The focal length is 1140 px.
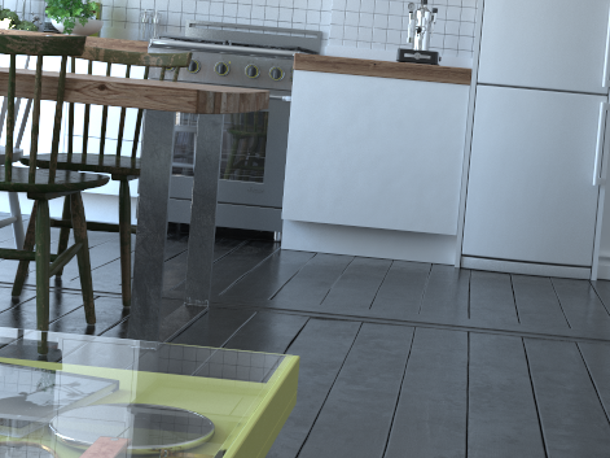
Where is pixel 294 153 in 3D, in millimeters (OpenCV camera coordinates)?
(-43, -333, 5067)

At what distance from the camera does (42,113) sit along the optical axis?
219 inches

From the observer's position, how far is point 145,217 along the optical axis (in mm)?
3125

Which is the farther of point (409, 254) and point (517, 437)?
point (409, 254)

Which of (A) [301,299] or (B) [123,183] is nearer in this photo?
(B) [123,183]

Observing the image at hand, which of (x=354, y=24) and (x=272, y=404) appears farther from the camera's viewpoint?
(x=354, y=24)

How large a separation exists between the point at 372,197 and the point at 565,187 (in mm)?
849

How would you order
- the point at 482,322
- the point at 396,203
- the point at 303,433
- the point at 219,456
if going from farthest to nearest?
1. the point at 219,456
2. the point at 396,203
3. the point at 482,322
4. the point at 303,433

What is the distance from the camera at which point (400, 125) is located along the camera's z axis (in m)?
4.98

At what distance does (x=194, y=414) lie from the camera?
761 centimetres

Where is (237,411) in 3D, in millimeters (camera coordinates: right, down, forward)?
(-420, 1164, 7501)

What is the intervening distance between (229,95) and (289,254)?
1.84 metres

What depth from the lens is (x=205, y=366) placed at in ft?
18.6

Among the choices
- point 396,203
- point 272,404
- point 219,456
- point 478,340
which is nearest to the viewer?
point 272,404

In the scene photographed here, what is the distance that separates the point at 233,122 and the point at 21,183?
2.36 m

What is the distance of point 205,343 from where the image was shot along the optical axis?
3307 millimetres

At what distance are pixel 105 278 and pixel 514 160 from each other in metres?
1.83

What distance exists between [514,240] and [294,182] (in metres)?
1.00

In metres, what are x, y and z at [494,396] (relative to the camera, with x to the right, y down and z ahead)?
(0.49, 0.43, 2.93)

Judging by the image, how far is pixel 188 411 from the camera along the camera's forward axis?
7.57 metres

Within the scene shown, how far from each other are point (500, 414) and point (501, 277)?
6.98ft

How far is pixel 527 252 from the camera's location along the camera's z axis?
4935mm

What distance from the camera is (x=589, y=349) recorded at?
3549 millimetres
